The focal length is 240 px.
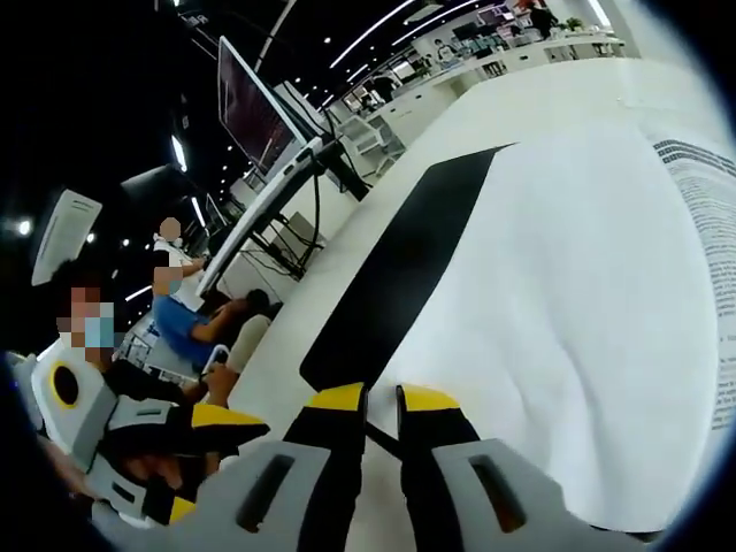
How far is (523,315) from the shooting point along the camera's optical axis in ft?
0.363

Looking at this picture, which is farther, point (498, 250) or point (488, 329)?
point (498, 250)

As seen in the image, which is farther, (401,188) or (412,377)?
(401,188)

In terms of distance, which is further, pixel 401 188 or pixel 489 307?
pixel 401 188

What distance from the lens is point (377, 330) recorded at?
182 millimetres

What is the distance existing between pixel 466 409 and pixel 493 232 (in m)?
0.125

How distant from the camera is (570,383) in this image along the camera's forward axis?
0.072m

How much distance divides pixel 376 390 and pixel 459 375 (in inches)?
2.22

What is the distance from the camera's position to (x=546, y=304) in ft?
0.342

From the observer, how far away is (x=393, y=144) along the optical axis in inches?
105.88

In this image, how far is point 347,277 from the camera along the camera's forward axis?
26.7 cm

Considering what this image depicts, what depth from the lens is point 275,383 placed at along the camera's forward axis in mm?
230

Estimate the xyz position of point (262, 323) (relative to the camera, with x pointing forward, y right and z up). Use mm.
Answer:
(731, -379, -140)

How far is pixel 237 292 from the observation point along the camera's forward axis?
1.373 metres

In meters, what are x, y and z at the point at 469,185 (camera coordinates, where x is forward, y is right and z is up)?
(0.227, 0.096, 0.100)

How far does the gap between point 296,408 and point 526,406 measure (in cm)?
17.9

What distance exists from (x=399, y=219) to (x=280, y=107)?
219 millimetres
